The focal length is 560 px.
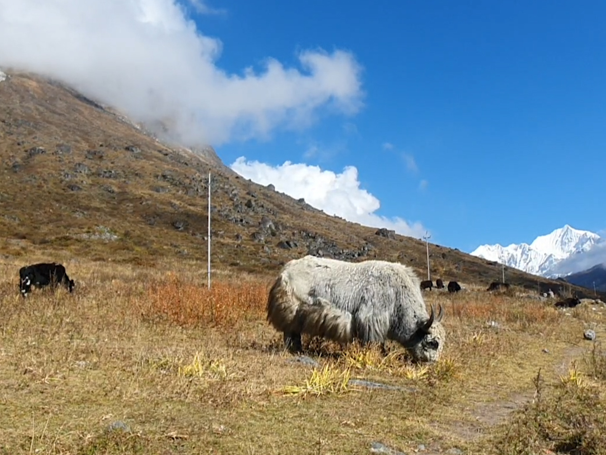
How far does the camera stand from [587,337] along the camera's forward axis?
17.2 metres

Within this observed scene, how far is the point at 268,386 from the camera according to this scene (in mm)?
7492

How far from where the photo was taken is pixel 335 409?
22.4 ft

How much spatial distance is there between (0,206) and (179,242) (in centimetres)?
2029

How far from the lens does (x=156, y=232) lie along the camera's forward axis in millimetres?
66728

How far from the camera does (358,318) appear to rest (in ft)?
35.6

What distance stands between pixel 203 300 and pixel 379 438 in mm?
9763

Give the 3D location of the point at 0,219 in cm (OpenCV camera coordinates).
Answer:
(-3051, -82, 5635)

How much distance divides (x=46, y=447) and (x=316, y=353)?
7014mm

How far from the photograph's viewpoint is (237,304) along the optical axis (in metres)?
16.3

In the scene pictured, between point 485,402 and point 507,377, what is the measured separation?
2.19 m

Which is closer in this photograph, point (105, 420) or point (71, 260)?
point (105, 420)

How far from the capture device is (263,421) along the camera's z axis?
6.07 meters

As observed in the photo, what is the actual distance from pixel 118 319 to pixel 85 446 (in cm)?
839

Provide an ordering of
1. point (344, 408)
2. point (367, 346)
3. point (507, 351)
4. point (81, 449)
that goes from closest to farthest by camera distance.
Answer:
point (81, 449), point (344, 408), point (367, 346), point (507, 351)

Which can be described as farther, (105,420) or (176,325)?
(176,325)

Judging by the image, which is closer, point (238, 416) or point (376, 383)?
point (238, 416)

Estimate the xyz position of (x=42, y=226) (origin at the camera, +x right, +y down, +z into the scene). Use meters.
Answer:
(-26.65, -0.05, 57.06)

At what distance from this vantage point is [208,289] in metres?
18.9

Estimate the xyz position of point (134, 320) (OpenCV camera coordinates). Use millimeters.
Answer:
(-3904, 2159, 12942)

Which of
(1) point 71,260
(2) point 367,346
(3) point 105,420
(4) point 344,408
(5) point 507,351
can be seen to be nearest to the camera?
(3) point 105,420

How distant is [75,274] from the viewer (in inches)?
1091

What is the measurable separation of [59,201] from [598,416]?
7407 centimetres
